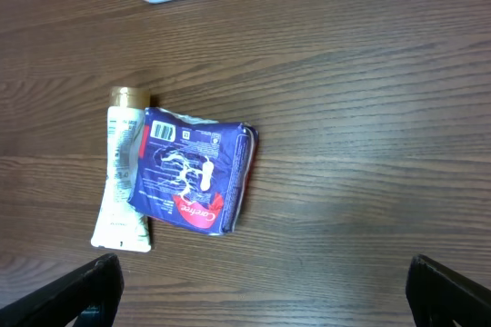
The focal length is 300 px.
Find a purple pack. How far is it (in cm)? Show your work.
Position in the image: (195, 154)
Edges: (138, 161), (245, 182)
Size in pixels = √((245 − 138)² + (182 − 161)²) = 109 px
Real size ≈ 12.7 cm
Distance from the camera = focal length × real size / size in pixels = 300 × 12.7 / 109 = 35.0 cm
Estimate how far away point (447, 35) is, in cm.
30.5
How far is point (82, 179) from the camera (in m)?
0.438
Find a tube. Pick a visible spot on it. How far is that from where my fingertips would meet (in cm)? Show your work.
Where the fingertips would meet: at (262, 270), depth ≈ 9.5 cm
Tube: at (121, 231), depth ≈ 37.9 cm
Forward = object depth − fingertip depth = 37.9 − 9.5 = 28.4 cm
Right of the fingertips ≈ -18.2 cm
Down from the fingertips ≈ 5.4 cm
Total distance = √(forward² + right² + down²) = √(28.4² + (-18.2)² + 5.4²) = 34.2 cm
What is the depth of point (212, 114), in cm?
38.0
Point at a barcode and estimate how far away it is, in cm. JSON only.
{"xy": [163, 130], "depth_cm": 33.5}
